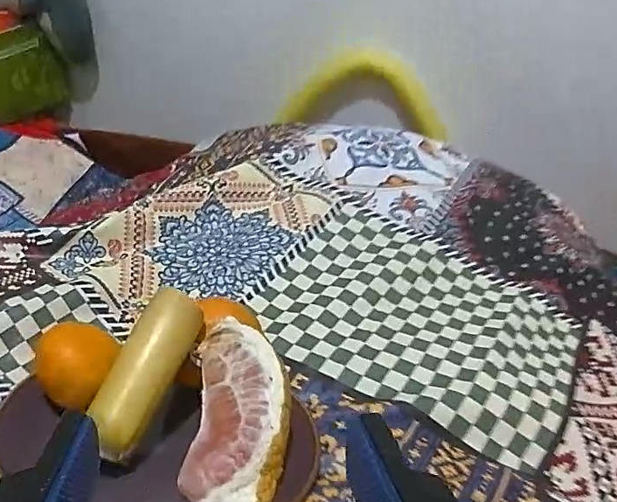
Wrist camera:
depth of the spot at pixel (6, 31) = 1.3 m
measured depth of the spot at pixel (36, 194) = 0.9 m
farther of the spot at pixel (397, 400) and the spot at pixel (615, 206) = the spot at pixel (615, 206)
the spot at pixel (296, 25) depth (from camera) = 1.4 m
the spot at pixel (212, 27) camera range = 1.4 m
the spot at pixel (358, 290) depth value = 0.4 m
